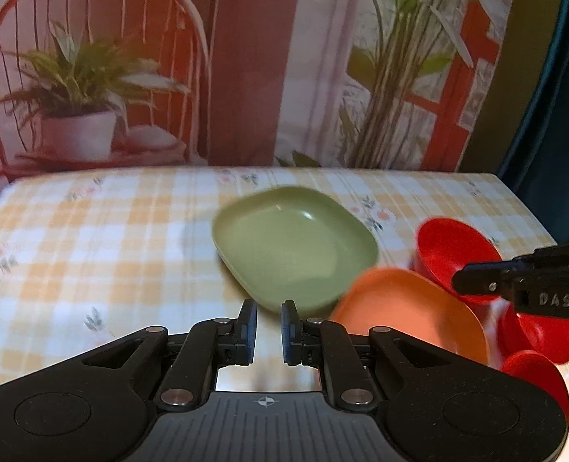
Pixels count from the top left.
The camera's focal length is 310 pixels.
The spot at x=202, y=1 is how far from the camera, in metres? Leave out the unit. 0.319
At what distance from the camera does the spot at x=360, y=158 appear, in metres? Leave out the unit. 0.556
Of the spot at x=257, y=248 and the spot at x=484, y=351, which one is farther from the camera? spot at x=257, y=248
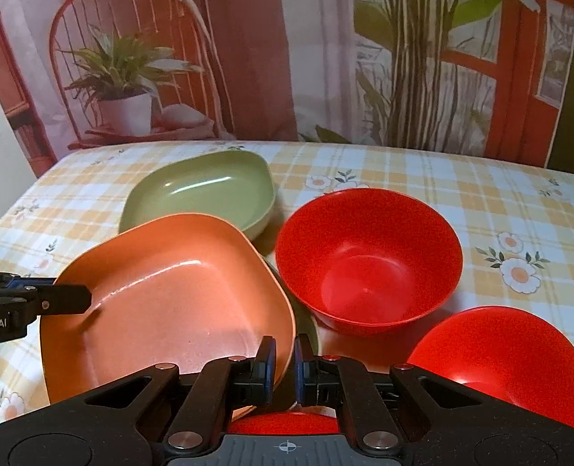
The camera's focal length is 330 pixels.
The spot at x=235, y=203 is how far from the camera, in metres? Leave out the unit. 0.331
At what distance from the camera does the spot at x=238, y=11 appear, in metres? Leave out the unit. 0.398
Of the spot at x=53, y=350 and the spot at x=352, y=37, which one is farther from the camera? spot at x=352, y=37
